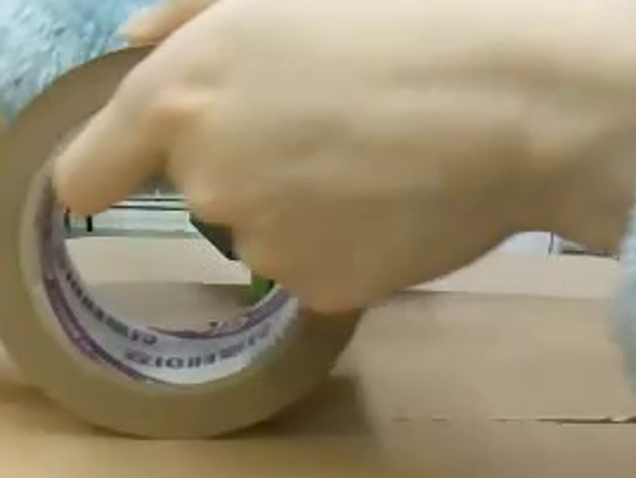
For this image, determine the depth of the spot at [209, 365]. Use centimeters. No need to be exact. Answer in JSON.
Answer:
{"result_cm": 24}
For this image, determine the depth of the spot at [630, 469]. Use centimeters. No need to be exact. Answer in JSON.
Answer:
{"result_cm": 22}
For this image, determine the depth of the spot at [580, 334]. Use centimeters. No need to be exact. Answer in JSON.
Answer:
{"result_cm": 32}
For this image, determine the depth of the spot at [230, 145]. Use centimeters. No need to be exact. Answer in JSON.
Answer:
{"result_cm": 18}
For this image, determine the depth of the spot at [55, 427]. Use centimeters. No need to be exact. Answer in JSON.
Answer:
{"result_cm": 23}
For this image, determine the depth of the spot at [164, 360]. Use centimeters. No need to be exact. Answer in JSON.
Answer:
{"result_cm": 24}
